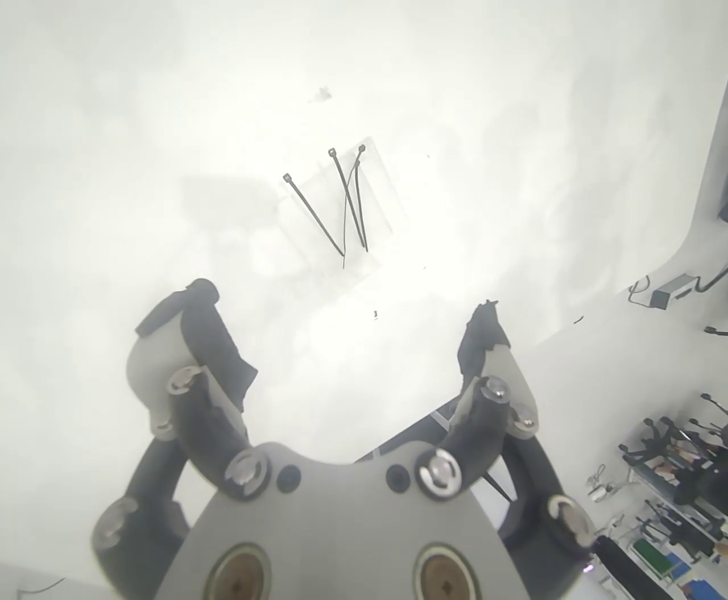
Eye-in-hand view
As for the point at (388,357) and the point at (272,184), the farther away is the point at (388,357).
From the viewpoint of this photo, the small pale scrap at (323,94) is 20 cm away.
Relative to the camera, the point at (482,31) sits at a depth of 22 cm.
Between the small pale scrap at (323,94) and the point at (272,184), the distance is 8 cm.
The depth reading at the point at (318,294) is 27 cm.
